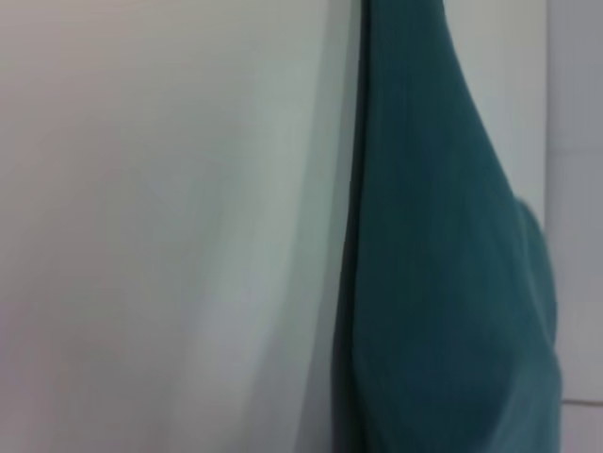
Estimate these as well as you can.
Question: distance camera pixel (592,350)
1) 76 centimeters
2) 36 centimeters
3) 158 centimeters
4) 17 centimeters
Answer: 1)

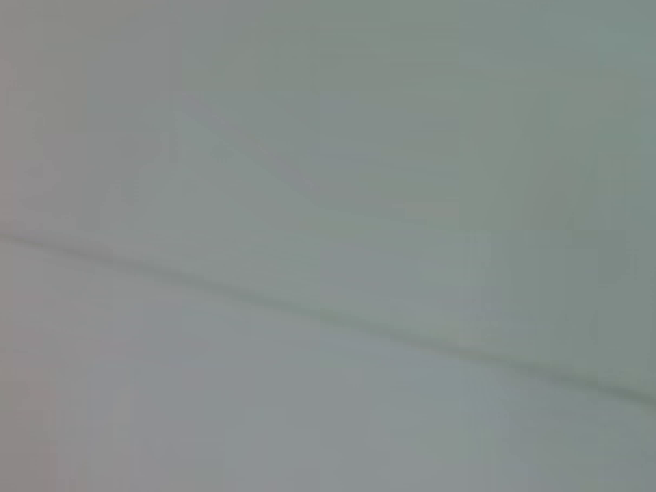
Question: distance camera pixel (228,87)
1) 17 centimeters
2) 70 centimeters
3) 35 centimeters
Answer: 3)

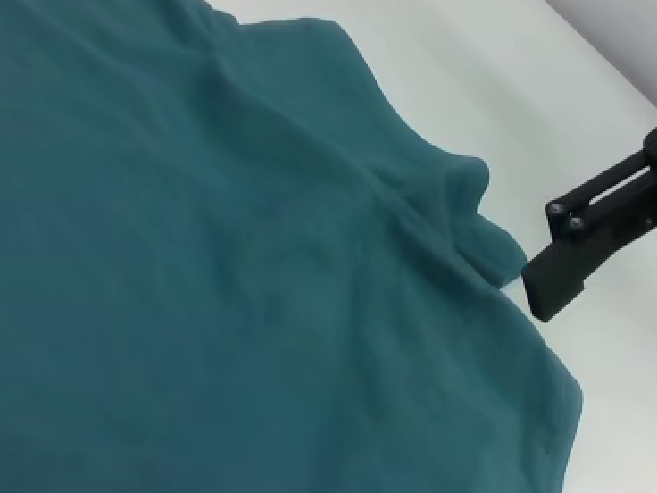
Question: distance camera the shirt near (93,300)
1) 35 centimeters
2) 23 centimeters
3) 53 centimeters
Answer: 1)

